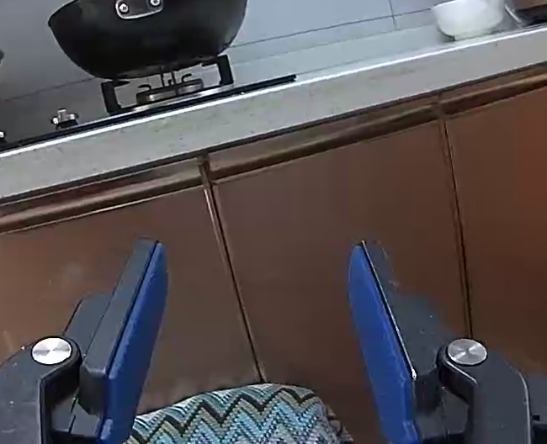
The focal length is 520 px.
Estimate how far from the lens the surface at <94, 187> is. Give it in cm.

51.1

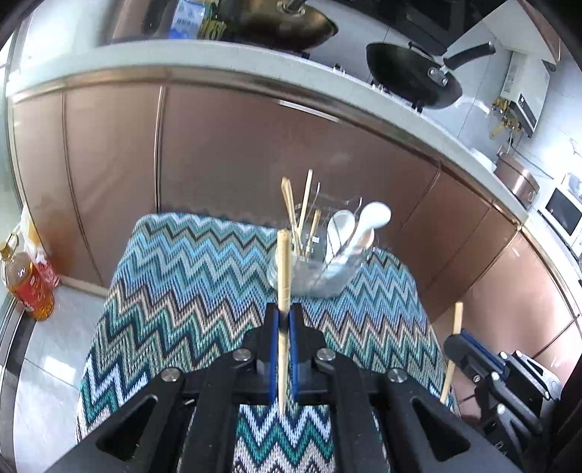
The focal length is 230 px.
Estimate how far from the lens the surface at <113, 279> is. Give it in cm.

27.2

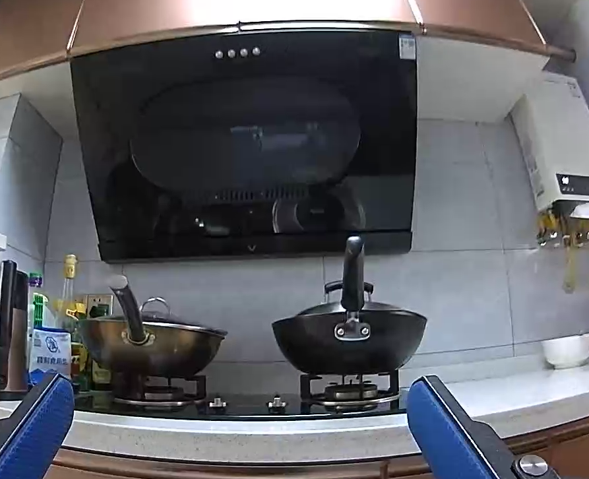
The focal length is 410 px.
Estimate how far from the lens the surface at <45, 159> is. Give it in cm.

113.6

